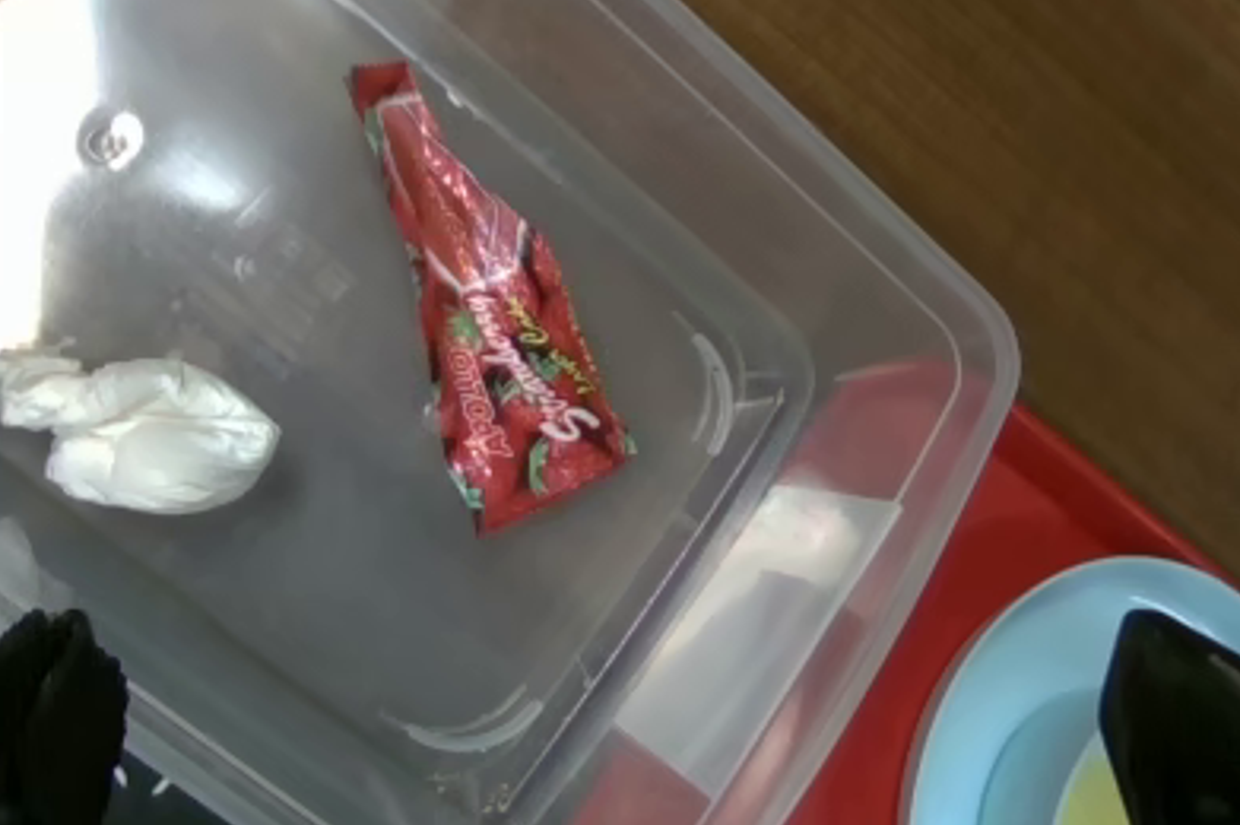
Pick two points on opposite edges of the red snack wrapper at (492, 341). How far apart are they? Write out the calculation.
Actual size: about 13.6 cm
Endpoints: (380, 65), (557, 500)
Apparent size = sqrt((557 - 380)^2 + (500 - 65)^2) = 470 px
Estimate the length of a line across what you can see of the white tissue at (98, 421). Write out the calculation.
Actual size: about 3.2 cm
Endpoints: (93, 502), (102, 369)
Apparent size = sqrt((102 - 93)^2 + (502 - 369)^2) = 133 px
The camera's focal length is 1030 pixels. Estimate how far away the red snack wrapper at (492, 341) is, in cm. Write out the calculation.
Distance from the camera = focal length * actual size / apparent size = 1030 * 13.6 / 470 = 29.8 cm
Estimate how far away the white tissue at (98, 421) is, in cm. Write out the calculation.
Distance from the camera = focal length * actual size / apparent size = 1030 * 3.2 / 133 = 24.8 cm
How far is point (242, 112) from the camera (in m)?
0.300
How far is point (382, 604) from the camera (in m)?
0.288
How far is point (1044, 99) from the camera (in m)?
0.405
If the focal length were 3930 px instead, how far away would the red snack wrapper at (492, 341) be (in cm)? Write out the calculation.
Distance from the camera = focal length * actual size / apparent size = 3930 * 13.6 / 470 = 113.7 cm
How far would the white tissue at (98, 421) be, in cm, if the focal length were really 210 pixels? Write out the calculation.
Distance from the camera = focal length * actual size / apparent size = 210 * 3.2 / 133 = 5.1 cm
